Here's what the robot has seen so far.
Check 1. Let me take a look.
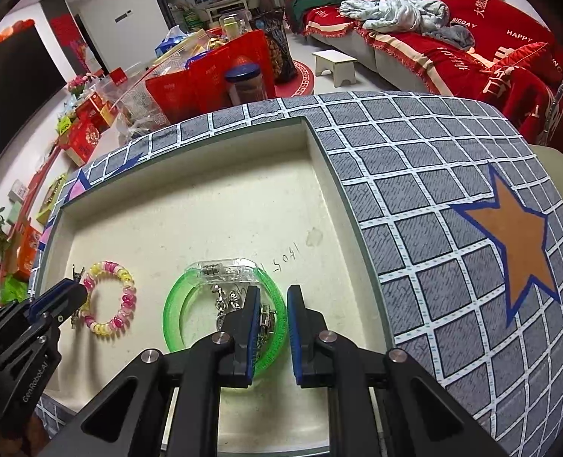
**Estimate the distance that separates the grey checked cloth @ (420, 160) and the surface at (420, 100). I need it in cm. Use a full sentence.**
The real-world distance between the grey checked cloth @ (420, 160) and the surface at (420, 100) is approximately 12.2 centimetres.

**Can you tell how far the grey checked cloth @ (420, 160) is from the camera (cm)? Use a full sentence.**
The image puts the grey checked cloth @ (420, 160) at a depth of 17.3 centimetres.

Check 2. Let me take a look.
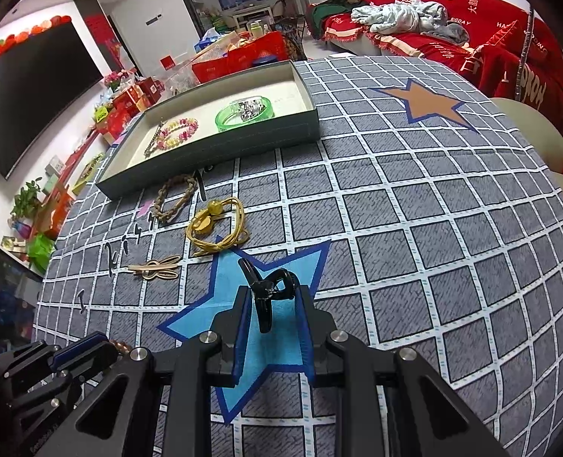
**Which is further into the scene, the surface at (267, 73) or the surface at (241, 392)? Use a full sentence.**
Between the surface at (267, 73) and the surface at (241, 392), the greater distance from the camera belongs to the surface at (267, 73).

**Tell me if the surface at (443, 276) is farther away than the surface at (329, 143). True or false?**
false

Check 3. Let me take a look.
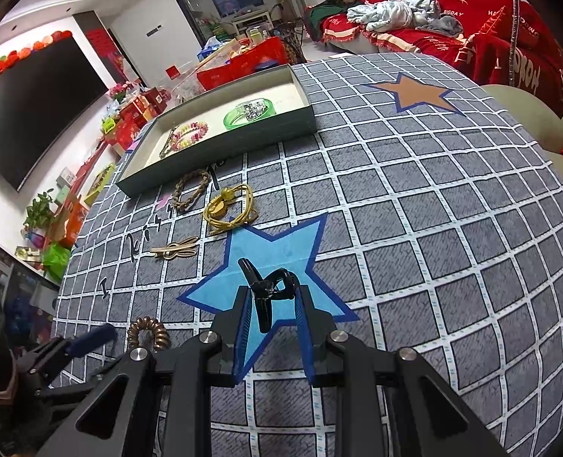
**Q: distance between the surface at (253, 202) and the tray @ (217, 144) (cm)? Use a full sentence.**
The surface at (253, 202) and the tray @ (217, 144) sit about 10.0 centimetres from each other.

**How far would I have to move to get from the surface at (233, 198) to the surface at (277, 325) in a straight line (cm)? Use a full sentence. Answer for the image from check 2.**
The surface at (277, 325) lies at a distance from the surface at (233, 198) of about 10.6 centimetres.

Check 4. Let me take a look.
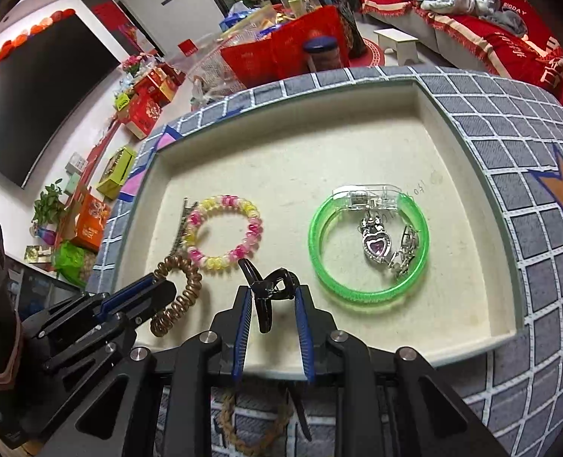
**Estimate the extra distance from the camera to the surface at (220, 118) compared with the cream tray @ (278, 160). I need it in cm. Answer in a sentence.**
The distance from the camera to the surface at (220, 118) minus the distance to the cream tray @ (278, 160) comes out to 7.9 centimetres.

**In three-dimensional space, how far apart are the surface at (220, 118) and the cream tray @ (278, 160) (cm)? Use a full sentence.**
Measured in 3D, the distance from the surface at (220, 118) to the cream tray @ (278, 160) is 14.0 centimetres.

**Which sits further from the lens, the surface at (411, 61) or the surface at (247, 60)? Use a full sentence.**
Between the surface at (247, 60) and the surface at (411, 61), the one lying at greater depth is the surface at (411, 61).

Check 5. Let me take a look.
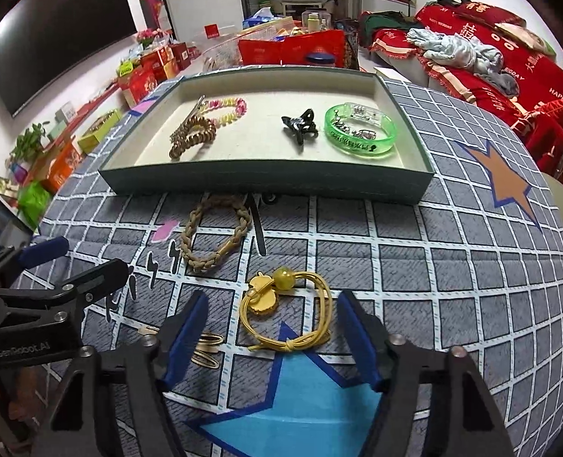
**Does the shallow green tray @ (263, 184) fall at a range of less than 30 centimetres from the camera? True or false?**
true

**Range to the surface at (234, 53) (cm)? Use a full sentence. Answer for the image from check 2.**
Looking through the camera, the surface at (234, 53) is about 57.5 centimetres away.

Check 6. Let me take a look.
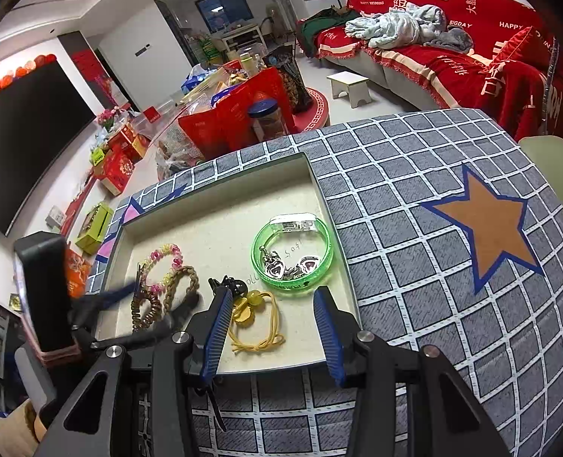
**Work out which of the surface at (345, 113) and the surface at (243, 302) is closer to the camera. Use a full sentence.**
Of the surface at (345, 113) and the surface at (243, 302), the shallower in depth is the surface at (243, 302).

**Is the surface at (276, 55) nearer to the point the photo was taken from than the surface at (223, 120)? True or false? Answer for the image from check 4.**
false

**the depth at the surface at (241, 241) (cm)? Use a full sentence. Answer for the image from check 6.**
The surface at (241, 241) has a depth from the camera of 23.9 centimetres.

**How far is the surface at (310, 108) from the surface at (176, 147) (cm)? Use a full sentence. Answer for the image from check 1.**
In the real scene, the surface at (310, 108) and the surface at (176, 147) are separated by 15.7 centimetres, point to point.

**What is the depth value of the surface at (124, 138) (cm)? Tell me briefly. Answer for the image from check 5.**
The depth at the surface at (124, 138) is 19.5 centimetres.

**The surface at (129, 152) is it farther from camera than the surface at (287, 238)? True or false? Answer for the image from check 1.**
true

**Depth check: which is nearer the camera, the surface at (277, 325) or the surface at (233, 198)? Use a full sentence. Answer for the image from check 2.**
Of the two, the surface at (277, 325) and the surface at (233, 198), the one nearest the camera is the surface at (277, 325).

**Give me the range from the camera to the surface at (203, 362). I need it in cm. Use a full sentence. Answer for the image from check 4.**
The range from the camera to the surface at (203, 362) is 6.3 centimetres.

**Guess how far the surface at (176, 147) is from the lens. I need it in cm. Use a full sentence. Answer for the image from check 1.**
By my estimate, the surface at (176, 147) is 23.7 centimetres from the camera.

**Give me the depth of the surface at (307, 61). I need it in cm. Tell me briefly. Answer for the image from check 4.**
The depth at the surface at (307, 61) is 48.0 centimetres.

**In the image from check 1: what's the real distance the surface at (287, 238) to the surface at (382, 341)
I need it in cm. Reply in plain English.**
Straight-line distance, the surface at (287, 238) to the surface at (382, 341): 8.7 centimetres.

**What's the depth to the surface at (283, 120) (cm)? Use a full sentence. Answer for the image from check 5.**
Along the camera's viewing axis, the surface at (283, 120) is 21.2 centimetres out.

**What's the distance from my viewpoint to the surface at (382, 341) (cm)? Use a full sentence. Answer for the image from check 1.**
The surface at (382, 341) lies at roughly 8.9 centimetres from the camera.

